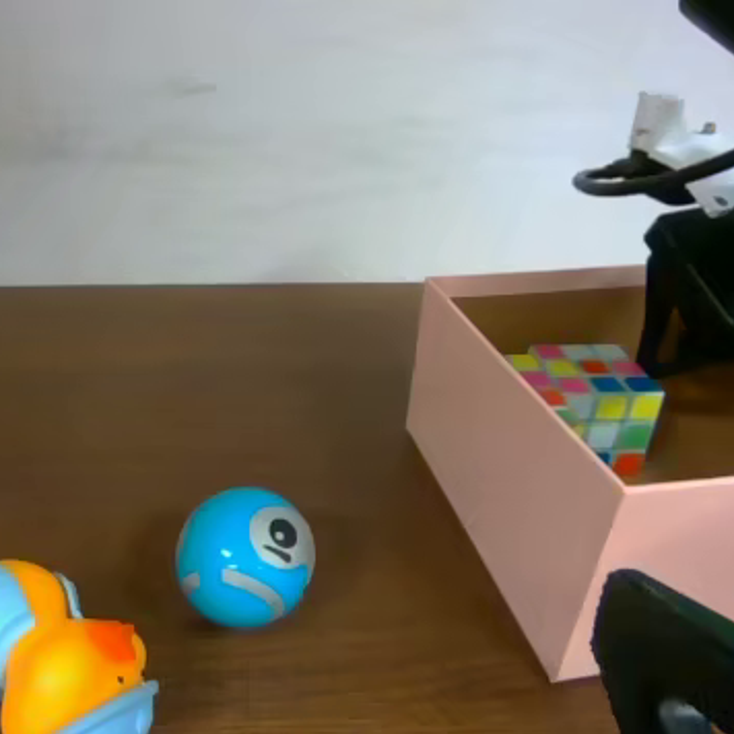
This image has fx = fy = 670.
What lateral offset do the fingertips have to make up to be aligned with the multicoloured cube in cm? -> right 15.5
In which direction and by how much should the end effector translate sideways to align with the blue ball in cm? -> left 1.5
What is the projected distance from the fingertips to the blue ball along the approach direction in cm? Leave out the unit. -> 13.4
What is the depth gap between the gripper fingertips and the multicoloured cube, along the approach direction only in cm? Leave out the unit. -> 21.9
